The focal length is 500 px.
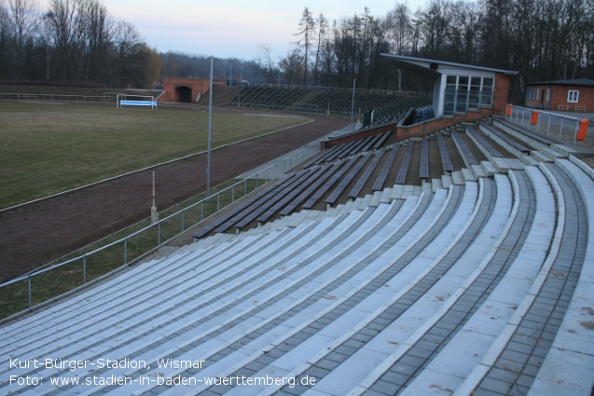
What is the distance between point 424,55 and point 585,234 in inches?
2837

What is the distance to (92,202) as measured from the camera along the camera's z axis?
68.5ft

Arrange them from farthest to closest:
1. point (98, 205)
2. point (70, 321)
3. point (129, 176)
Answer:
point (129, 176) → point (98, 205) → point (70, 321)

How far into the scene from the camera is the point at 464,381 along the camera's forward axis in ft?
15.4

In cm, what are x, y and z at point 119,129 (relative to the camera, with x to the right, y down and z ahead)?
(-1529, -588, 4294)

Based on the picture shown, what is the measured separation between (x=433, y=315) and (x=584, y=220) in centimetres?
446

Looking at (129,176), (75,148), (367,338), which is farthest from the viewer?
(75,148)

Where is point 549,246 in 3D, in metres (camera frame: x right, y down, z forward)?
(4.13, 0.79, 8.12)

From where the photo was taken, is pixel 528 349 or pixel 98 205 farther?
pixel 98 205

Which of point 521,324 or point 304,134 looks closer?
point 521,324

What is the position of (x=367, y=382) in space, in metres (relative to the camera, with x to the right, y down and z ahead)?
(0.70, 1.81, 4.88)

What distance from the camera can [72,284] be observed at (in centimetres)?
1299

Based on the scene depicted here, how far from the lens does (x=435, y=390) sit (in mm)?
4676

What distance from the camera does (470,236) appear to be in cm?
938

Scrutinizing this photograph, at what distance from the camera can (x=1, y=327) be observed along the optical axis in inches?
419

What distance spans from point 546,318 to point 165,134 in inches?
1532

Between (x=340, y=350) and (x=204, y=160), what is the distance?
2657 cm

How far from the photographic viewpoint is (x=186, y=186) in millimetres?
24438

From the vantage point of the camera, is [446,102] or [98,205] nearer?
[98,205]

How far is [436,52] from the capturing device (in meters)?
72.0

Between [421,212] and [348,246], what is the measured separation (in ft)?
8.81

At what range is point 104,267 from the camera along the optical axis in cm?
1410

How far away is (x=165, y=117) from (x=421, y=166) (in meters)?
43.2
